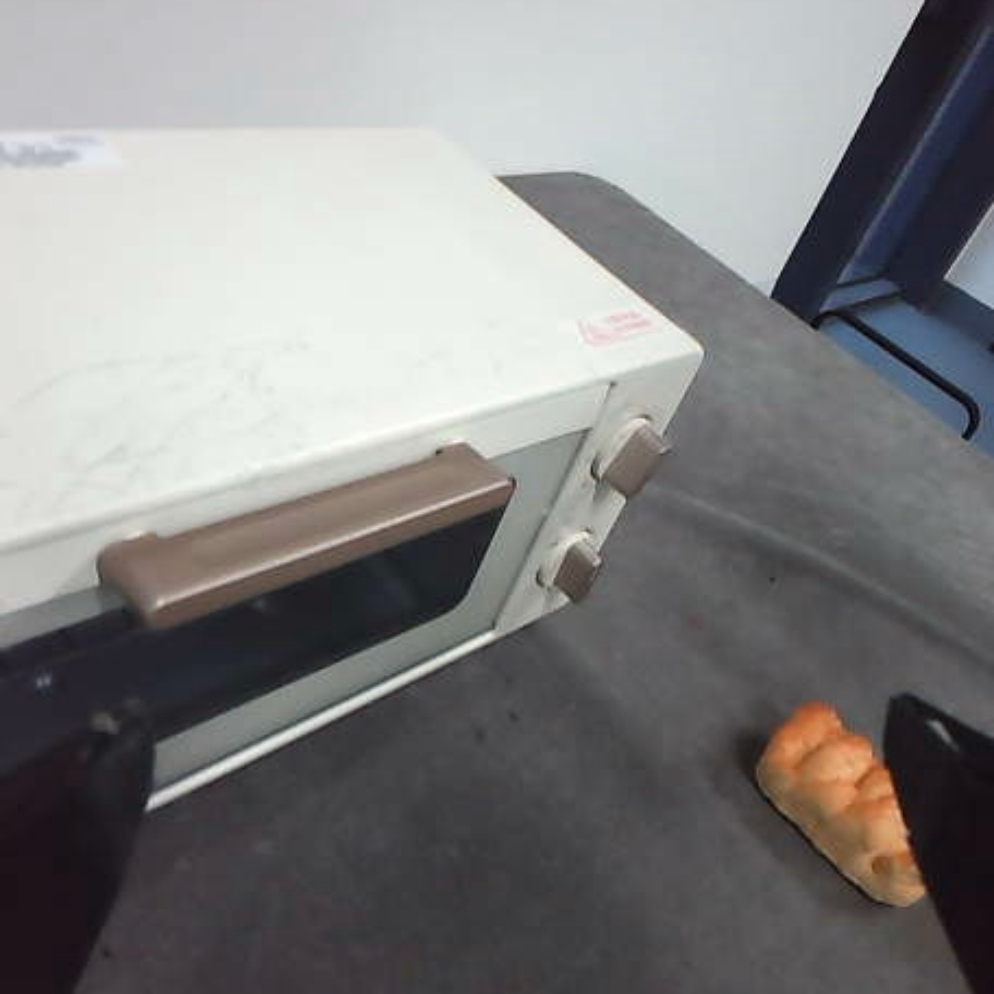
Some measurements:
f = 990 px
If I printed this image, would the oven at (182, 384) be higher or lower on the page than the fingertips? Higher.
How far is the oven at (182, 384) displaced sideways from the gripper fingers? 106 millimeters left.
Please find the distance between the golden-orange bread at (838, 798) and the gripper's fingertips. Approx. 430 millimeters.
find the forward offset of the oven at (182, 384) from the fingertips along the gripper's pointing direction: Approx. 194 millimeters.
